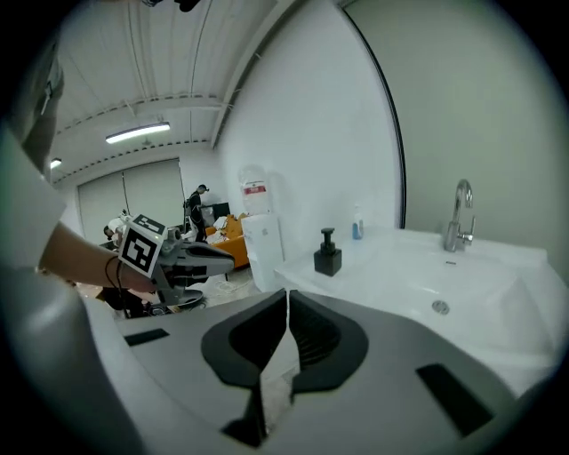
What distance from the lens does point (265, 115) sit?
44.32 inches

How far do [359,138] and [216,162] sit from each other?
13.371ft

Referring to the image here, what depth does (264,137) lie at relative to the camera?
123.3cm

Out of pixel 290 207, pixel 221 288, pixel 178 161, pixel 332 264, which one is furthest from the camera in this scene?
pixel 178 161

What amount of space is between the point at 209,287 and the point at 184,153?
378.3cm

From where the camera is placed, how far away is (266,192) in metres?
1.25

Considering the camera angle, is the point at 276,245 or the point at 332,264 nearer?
the point at 332,264

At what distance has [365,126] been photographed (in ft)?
1.67

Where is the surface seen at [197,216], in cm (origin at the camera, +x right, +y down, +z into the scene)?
(-225.0, -24.4, 306.4)

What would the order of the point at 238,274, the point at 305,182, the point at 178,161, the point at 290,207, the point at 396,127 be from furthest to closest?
the point at 178,161, the point at 238,274, the point at 290,207, the point at 305,182, the point at 396,127

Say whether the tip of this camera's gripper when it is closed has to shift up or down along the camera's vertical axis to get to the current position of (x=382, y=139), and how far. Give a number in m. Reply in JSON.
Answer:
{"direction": "up", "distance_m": 0.449}

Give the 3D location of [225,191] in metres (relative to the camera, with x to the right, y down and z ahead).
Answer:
(-1.549, -0.878, 3.199)

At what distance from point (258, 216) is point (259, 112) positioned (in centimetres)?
115.6

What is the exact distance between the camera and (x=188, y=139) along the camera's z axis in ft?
9.22

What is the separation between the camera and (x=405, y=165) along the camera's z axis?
0.51m

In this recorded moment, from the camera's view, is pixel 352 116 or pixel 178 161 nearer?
pixel 352 116

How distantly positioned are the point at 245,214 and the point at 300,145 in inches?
58.84

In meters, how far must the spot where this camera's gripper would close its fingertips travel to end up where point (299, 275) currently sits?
0.31

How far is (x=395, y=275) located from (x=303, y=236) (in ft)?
2.60

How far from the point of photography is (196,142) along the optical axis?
10.294 ft

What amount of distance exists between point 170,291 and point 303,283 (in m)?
0.30

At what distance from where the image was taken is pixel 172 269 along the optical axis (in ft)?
0.58

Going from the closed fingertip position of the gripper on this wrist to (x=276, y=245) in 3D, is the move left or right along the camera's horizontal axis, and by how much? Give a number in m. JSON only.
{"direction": "left", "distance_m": 0.086}

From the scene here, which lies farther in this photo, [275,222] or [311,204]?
[275,222]

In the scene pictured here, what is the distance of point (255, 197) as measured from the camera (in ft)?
3.98

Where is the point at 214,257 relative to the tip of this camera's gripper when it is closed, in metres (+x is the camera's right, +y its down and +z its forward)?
(-0.125, 0.005, 0.122)

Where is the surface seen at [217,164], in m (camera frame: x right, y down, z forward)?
(-2.028, -1.804, 3.516)
